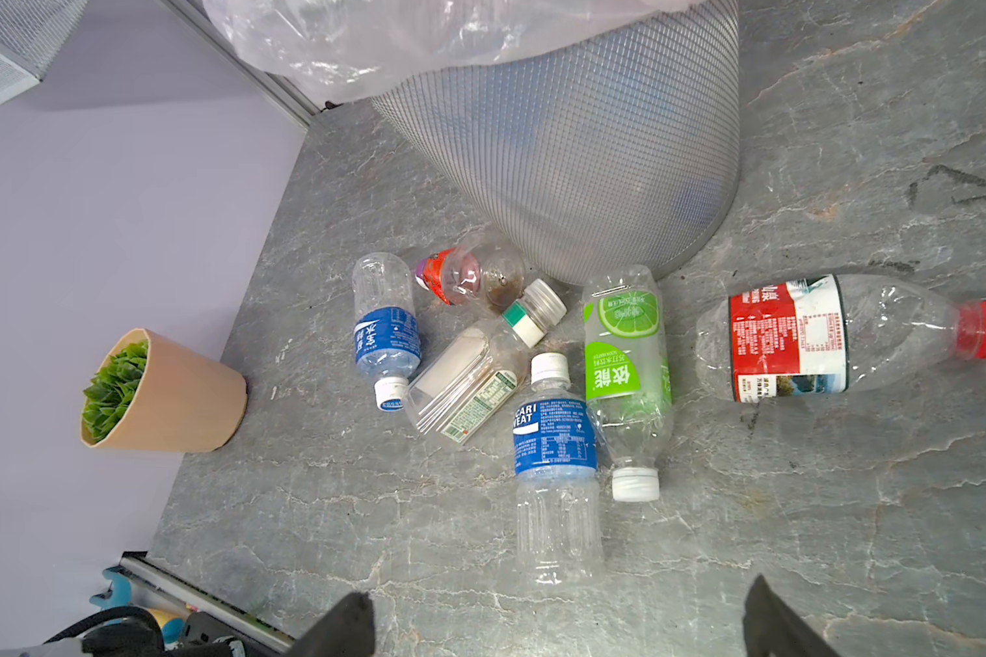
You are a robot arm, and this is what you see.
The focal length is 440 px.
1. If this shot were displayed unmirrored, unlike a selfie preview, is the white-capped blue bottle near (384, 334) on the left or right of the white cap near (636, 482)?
Left.
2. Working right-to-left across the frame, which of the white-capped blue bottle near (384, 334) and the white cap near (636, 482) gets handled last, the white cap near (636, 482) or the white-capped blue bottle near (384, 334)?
The white-capped blue bottle.
